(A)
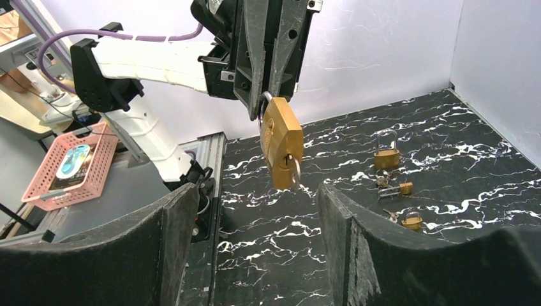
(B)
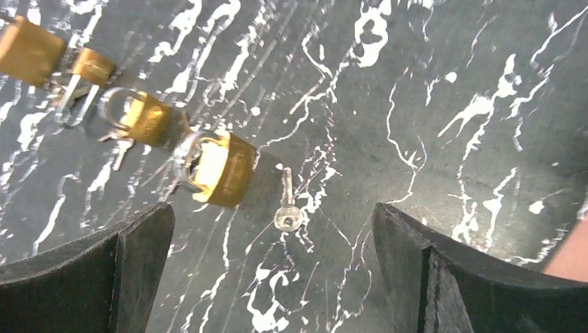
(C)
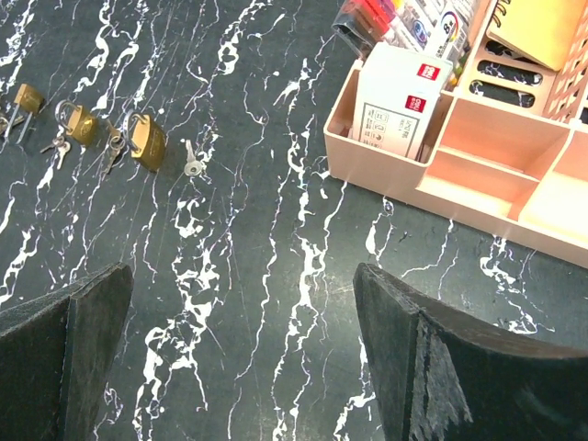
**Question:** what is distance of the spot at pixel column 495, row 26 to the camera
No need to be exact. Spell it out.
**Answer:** fourteen inches

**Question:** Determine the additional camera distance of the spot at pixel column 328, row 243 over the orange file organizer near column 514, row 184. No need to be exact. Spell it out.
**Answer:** two inches

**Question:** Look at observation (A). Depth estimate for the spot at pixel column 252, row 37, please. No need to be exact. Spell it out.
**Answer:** nine inches

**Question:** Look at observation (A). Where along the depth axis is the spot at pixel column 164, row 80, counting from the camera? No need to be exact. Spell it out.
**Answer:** sixteen inches

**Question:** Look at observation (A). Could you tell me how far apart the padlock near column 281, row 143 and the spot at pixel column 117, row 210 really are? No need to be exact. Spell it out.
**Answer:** thirty-two inches

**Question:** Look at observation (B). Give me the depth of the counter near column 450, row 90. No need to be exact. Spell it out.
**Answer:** nine inches

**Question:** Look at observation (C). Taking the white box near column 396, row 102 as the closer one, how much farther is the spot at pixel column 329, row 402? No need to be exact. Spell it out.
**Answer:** two inches

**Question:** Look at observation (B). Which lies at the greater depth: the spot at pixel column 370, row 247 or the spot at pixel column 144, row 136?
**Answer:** the spot at pixel column 144, row 136

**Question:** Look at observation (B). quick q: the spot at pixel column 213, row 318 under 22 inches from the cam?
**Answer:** yes

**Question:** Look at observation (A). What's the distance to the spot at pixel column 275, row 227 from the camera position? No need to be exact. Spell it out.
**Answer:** twenty-five inches

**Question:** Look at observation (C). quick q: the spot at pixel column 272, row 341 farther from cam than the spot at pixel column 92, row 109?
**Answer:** no

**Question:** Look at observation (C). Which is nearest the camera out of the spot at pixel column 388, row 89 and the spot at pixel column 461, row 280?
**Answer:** the spot at pixel column 388, row 89

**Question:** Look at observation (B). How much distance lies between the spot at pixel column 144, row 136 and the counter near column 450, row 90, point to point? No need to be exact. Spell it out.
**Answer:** nine inches

